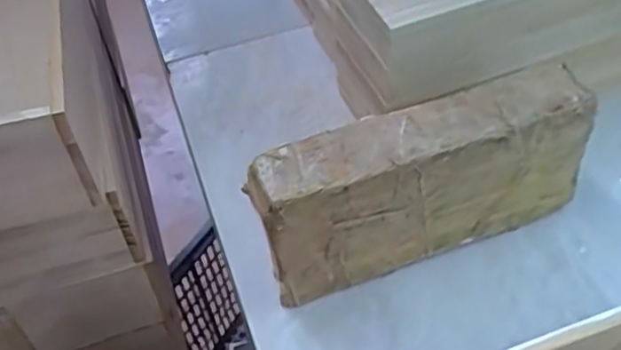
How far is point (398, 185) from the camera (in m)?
0.394
